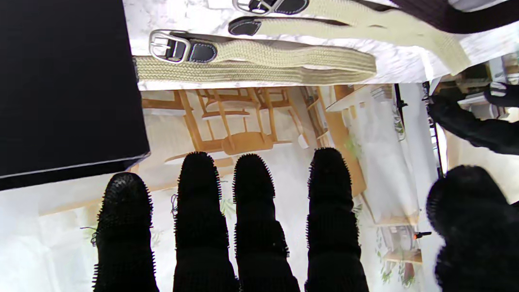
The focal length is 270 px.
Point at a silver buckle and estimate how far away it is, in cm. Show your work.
Location: (164, 41)
Edge pixels: (149, 45), (191, 48)
Size in pixels = sqrt((191 - 149)^2 + (48 - 45)^2) = 42 px
Real size: about 4.7 cm
Distance from the camera = focal length * real size / size in pixels = 270 * 4.7 / 42 = 30.2 cm
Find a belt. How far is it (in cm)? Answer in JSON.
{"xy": [391, 27], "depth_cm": 37.9}
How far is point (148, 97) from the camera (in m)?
0.590
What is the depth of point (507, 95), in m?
0.264
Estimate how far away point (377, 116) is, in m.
1.256
